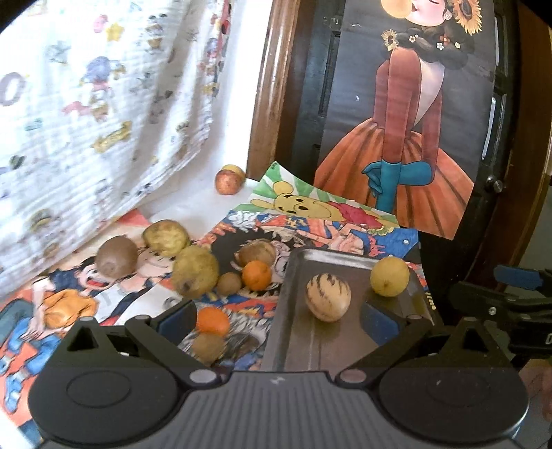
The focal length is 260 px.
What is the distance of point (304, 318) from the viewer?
0.910 ft

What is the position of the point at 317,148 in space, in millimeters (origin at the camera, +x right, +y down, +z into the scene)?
(136, -311, 829)

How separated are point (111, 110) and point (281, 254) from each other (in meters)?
0.33

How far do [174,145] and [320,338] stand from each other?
38.6cm

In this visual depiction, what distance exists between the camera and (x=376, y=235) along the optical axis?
17.51 inches

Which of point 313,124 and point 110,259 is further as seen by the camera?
point 313,124

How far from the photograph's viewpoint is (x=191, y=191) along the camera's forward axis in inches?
22.05

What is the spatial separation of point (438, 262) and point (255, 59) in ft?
3.18

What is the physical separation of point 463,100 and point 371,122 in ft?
1.21

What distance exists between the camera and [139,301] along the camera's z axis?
0.796ft

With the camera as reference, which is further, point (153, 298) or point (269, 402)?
point (153, 298)

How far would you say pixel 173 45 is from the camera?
304mm

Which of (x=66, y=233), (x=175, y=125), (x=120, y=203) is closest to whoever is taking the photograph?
(x=66, y=233)

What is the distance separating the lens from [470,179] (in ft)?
2.37

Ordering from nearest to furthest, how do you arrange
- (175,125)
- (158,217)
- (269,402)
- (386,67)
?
1. (269,402)
2. (175,125)
3. (158,217)
4. (386,67)

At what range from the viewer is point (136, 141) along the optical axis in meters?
0.31

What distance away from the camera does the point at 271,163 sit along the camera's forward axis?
0.67 meters

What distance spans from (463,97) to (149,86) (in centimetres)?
93.0

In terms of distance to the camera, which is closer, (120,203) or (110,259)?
(110,259)

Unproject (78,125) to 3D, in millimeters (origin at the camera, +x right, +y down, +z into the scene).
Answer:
(-230, -131, 205)

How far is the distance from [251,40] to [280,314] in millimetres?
667

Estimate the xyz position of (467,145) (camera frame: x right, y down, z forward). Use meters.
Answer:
(0.673, -0.332, 0.677)

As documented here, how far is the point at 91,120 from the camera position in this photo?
22.0 centimetres
